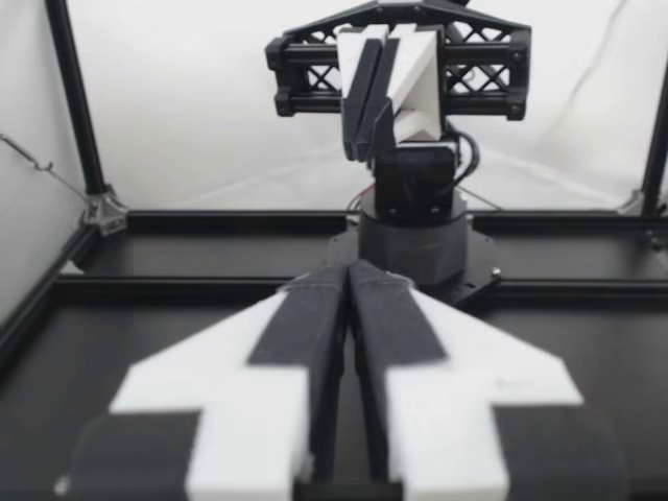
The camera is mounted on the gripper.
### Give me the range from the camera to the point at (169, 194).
93.2 cm.

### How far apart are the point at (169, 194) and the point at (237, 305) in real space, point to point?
28.8 cm.

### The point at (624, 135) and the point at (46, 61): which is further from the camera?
The point at (624, 135).

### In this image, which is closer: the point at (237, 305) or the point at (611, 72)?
The point at (237, 305).

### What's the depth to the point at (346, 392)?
60.0 cm.

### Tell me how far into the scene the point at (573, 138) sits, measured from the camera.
89.9 cm.

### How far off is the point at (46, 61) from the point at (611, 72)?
67.7 cm.

